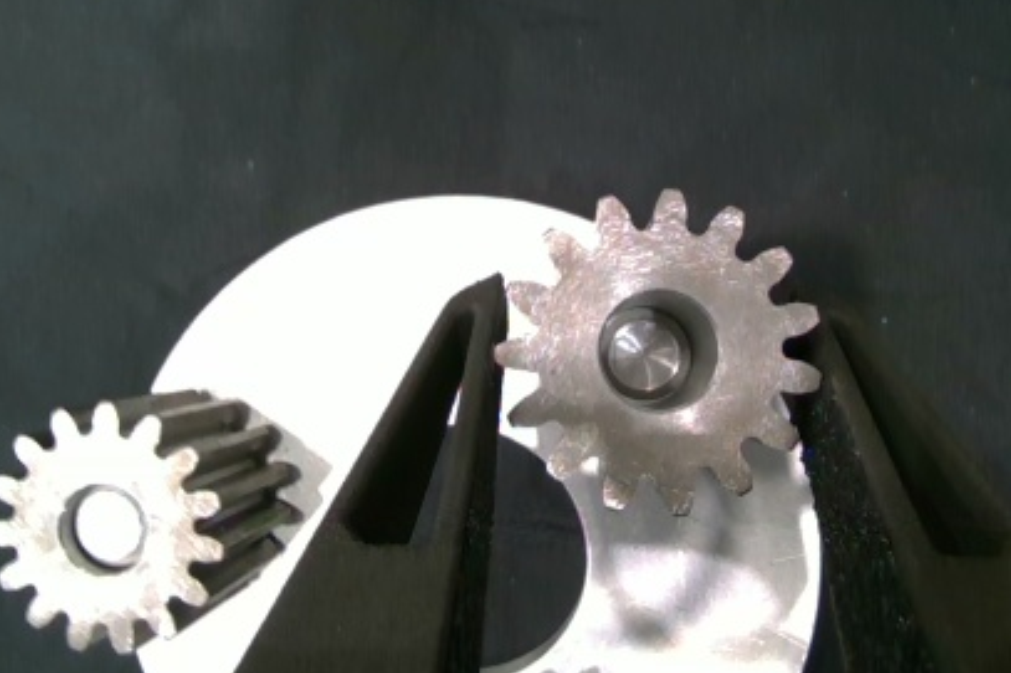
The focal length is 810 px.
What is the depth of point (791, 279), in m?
0.156
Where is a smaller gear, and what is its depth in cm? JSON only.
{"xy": [142, 522], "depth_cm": 13.0}
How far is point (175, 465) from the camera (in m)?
0.128
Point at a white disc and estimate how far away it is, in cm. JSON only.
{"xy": [689, 629], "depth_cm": 15.3}
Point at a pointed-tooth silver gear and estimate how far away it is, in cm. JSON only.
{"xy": [666, 279], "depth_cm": 10.2}
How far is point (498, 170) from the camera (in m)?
0.160
